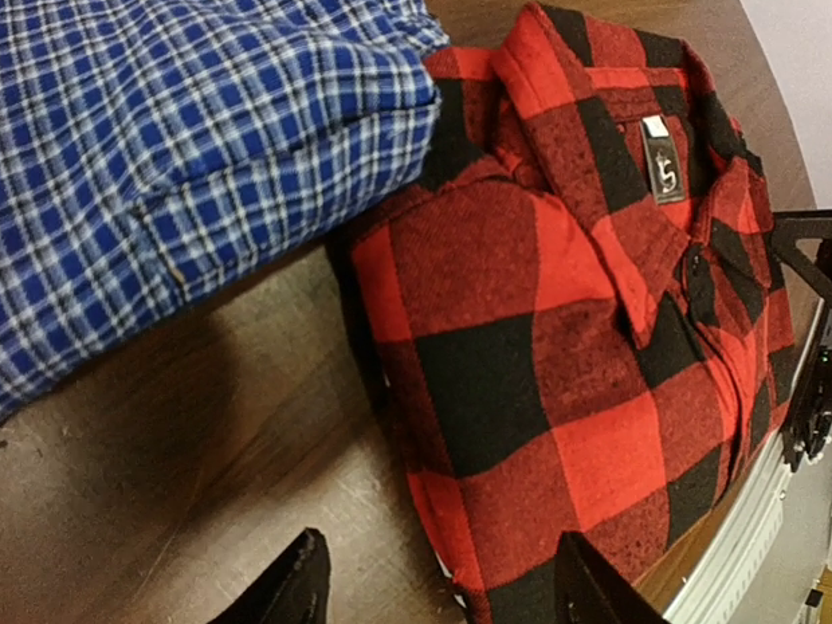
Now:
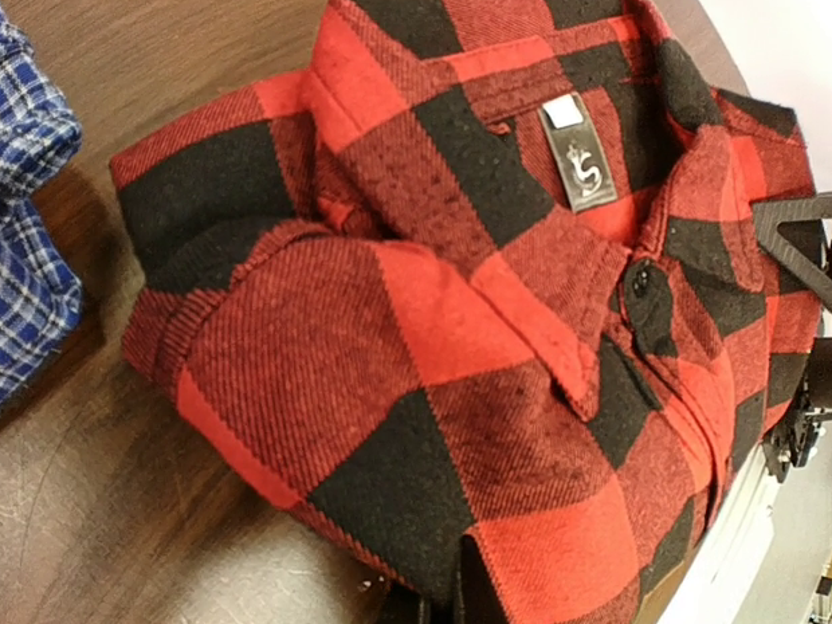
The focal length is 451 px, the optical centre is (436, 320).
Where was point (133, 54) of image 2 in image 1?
hidden
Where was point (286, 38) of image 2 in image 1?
[503, 26]
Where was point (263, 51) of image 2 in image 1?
[489, 32]
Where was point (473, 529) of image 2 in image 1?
moved
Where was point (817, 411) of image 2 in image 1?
[829, 413]
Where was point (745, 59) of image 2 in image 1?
[794, 104]
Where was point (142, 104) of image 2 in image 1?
hidden
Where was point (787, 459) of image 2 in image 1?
[801, 449]
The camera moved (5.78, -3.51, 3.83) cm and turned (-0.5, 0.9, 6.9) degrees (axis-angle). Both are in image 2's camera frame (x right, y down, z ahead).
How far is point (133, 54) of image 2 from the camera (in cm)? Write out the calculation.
In image 1: hidden, so can't triangulate
Depth by eye ~ 9.5 cm
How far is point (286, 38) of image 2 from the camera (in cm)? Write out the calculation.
In image 1: (503, 26)
Lens distortion: too large to triangulate
Depth by eye ~ 11.8 cm
